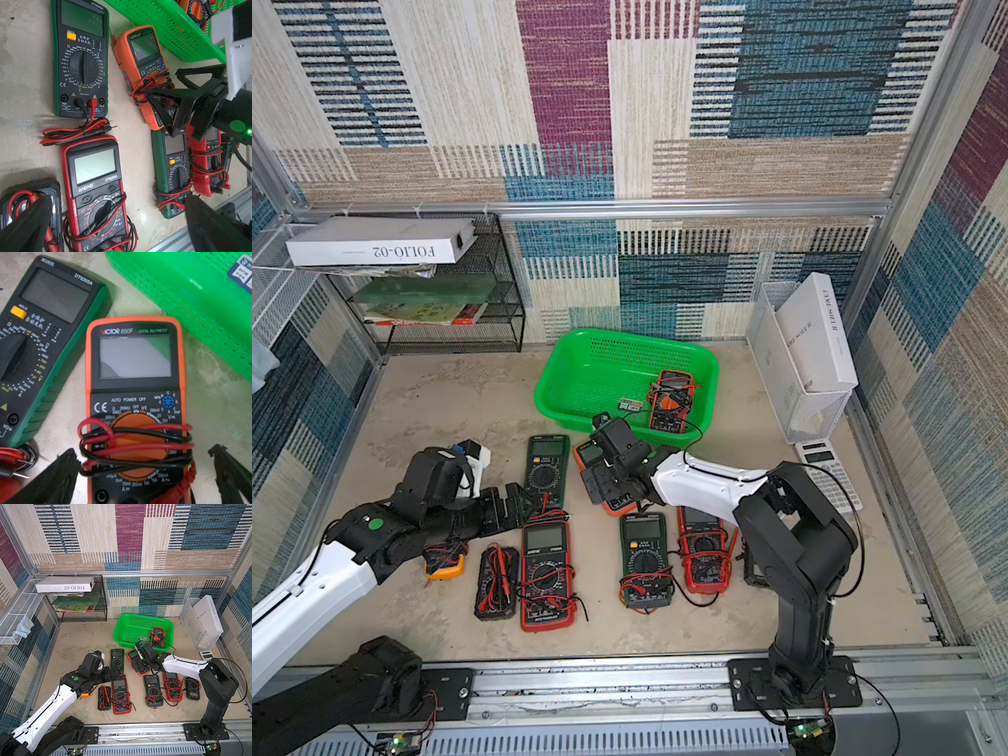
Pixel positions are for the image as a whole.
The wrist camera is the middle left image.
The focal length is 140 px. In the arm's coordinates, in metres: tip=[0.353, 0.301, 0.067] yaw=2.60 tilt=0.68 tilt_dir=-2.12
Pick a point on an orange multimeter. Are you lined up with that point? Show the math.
Orange multimeter: at (135, 404)
Spot straight below the gripper: (145, 456)
Error right in the picture ~ -0.008 m
Error up in the picture ~ 0.033 m
Picture right, in the arm's axes = (cos(yaw), sin(yaw)) = (cos(2.60), sin(2.60)) = (-0.857, 0.516)
Picture up, in the arm's axes = (-sin(yaw), cos(yaw)) = (-0.516, -0.857)
Move = error right * picture right + error up * picture up = -0.008 * (-0.857, 0.516) + 0.033 * (-0.516, -0.857) = (-0.010, -0.032) m
Goal = tip + move = (0.353, 0.301) + (-0.010, -0.032) = (0.343, 0.269) m
Distance to move = sqrt((-0.010)**2 + (-0.032)**2) = 0.034 m
Lined up (within 0.02 m)? 0.034 >= 0.02, so no
